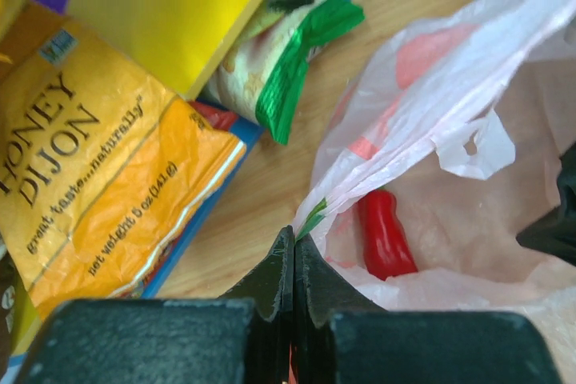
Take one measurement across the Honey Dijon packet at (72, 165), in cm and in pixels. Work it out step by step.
Real size ≈ 14.9 cm
Edges: (9, 253), (143, 69)
Apparent size = √((143 − 9)² + (253 − 69)²) = 228 px
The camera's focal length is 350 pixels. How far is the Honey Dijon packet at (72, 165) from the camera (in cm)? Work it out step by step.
Depth = focal length × real size ÷ apparent size = 350 × 14.9 ÷ 228 = 22.9 cm
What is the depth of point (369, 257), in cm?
31.4
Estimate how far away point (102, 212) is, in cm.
22.2
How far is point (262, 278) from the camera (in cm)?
9.1
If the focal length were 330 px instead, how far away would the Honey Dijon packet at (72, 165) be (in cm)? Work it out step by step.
Depth = focal length × real size ÷ apparent size = 330 × 14.9 ÷ 228 = 21.6 cm
